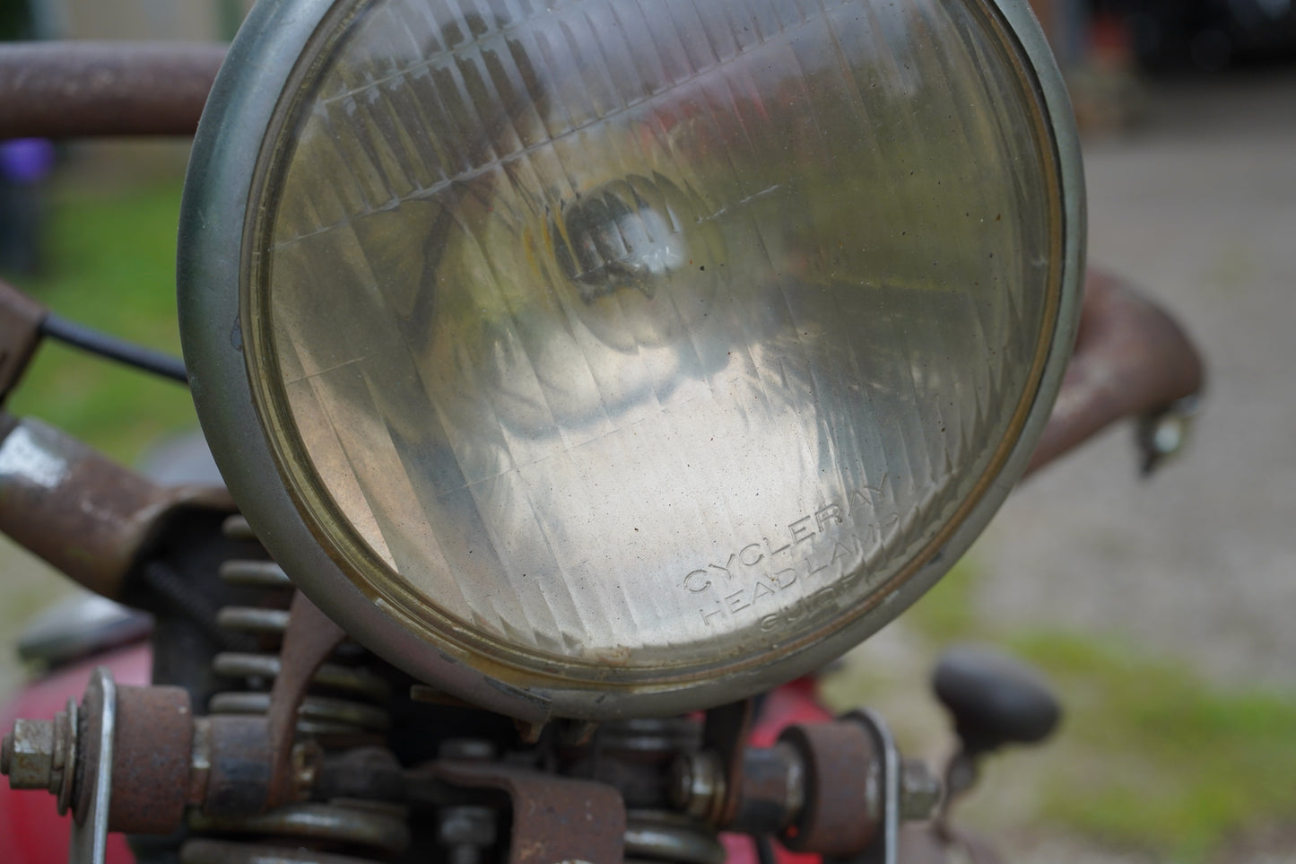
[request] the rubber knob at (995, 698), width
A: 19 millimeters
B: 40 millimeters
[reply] B
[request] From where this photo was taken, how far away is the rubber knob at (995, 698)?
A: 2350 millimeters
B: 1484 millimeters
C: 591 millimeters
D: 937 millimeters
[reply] C
